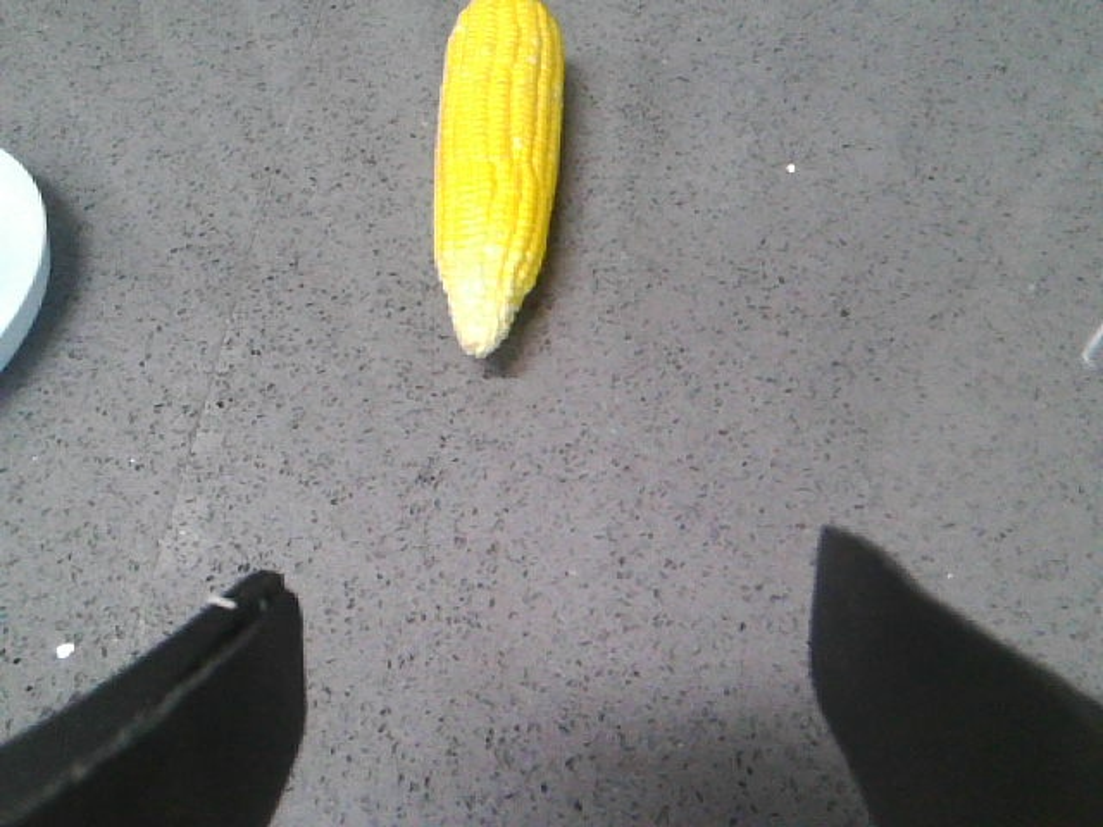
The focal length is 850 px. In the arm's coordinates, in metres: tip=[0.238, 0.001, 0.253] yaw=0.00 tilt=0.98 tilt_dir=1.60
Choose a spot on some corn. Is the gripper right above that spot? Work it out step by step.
Corn: at (497, 164)
Going straight down, the gripper lands at: (595, 817)
Offset right in the picture ≈ -0.026 m
Offset up in the picture ≈ 0.211 m
Picture right, in the arm's axes = (cos(yaw), sin(yaw)) = (cos(0.00), sin(0.00)) = (1.000, 0.000)
Picture up, in the arm's axes = (-sin(yaw), cos(yaw)) = (0.000, 1.000)
Move = offset right * picture right + offset up * picture up = -0.026 * (1.000, 0.000) + 0.211 * (0.000, 1.000) = (-0.026, 0.211) m
Goal = tip + move = (0.238, 0.001) + (-0.026, 0.211) = (0.212, 0.212) m
Distance to move = sqrt((-0.026)^2 + 0.211^2) = 0.213 m
Lined up (within 0.02 m)? 0.213 >= 0.02, so no
